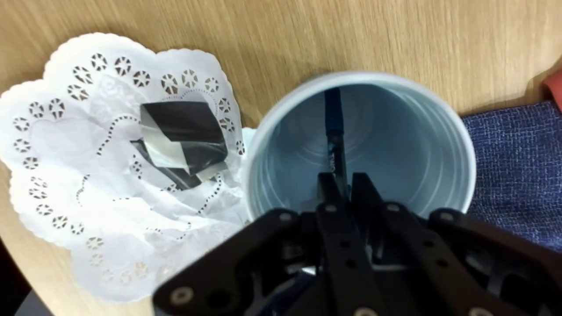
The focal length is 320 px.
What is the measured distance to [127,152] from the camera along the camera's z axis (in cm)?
24.2

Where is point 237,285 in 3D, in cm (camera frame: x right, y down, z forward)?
(-1.3, 3.5, 9.0)

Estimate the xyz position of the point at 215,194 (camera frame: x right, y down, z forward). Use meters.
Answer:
(-0.053, 0.028, 0.250)

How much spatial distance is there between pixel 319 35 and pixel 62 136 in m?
0.20

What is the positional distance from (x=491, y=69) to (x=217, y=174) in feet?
0.72

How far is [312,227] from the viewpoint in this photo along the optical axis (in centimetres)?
12.3

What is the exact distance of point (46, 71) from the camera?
226 mm

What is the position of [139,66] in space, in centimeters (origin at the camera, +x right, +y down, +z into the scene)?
(-10.1, -6.5, 22.7)

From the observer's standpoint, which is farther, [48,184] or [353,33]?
[48,184]

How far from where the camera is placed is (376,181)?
0.679 feet

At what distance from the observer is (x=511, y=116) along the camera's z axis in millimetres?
245

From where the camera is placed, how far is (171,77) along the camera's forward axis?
0.755ft

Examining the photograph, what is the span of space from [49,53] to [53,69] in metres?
0.01

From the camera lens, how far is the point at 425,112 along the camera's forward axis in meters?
0.14

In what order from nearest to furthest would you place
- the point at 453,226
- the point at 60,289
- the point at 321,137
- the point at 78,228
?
the point at 453,226 < the point at 321,137 < the point at 78,228 < the point at 60,289

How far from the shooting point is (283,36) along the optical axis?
0.23 metres

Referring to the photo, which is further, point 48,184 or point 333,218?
point 48,184

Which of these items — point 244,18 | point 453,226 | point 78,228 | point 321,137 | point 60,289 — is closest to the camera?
point 453,226

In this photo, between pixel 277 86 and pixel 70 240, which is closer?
pixel 277 86

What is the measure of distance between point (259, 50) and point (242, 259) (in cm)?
17.0

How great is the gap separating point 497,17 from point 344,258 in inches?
8.86

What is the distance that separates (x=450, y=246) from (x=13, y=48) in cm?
29.2

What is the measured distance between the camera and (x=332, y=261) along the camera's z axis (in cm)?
9.0
